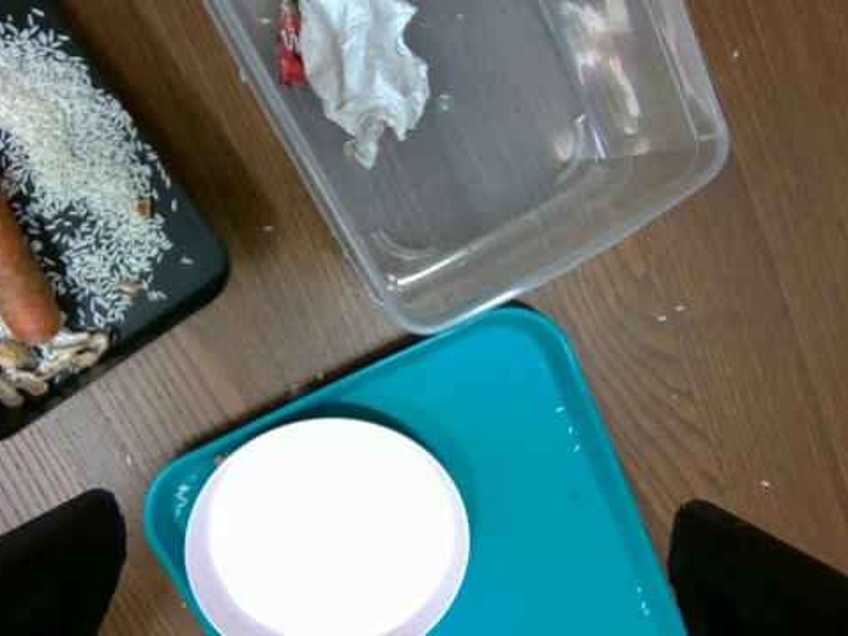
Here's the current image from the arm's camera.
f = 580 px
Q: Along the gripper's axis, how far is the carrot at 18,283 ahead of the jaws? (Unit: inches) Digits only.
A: 8.5
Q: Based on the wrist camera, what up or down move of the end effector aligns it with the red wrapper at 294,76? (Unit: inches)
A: 2.1 up
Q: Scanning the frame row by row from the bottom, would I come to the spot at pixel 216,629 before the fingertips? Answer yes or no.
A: yes
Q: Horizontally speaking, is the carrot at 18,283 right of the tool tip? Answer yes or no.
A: no
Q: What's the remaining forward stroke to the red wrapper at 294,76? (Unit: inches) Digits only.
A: 10.9
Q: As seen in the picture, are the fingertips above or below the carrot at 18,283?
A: below
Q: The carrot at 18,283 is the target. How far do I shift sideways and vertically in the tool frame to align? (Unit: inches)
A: 8.2 left, 1.8 down
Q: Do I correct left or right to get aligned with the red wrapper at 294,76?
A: left
